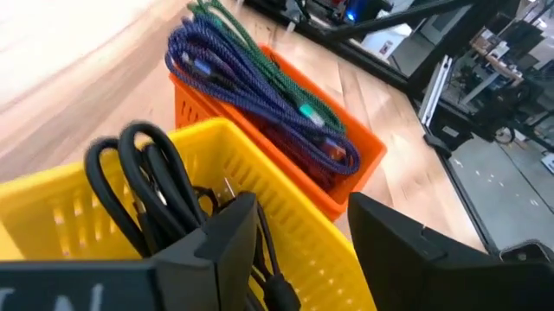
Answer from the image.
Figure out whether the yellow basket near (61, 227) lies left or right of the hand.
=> Left
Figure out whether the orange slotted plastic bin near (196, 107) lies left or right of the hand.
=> Left
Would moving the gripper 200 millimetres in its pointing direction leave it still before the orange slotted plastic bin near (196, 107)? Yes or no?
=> No
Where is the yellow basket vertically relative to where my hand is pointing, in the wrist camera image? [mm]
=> Down by 12 millimetres
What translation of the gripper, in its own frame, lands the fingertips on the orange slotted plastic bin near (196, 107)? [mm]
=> Left by 65 millimetres, up by 24 millimetres, forward by 89 millimetres
